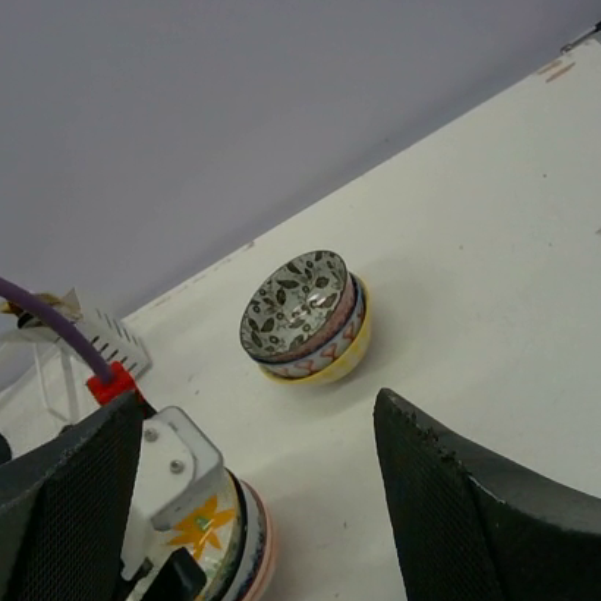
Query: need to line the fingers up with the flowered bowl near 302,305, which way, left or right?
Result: Right.
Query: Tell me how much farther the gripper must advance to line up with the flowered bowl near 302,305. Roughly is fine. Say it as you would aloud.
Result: Twenty-eight centimetres.
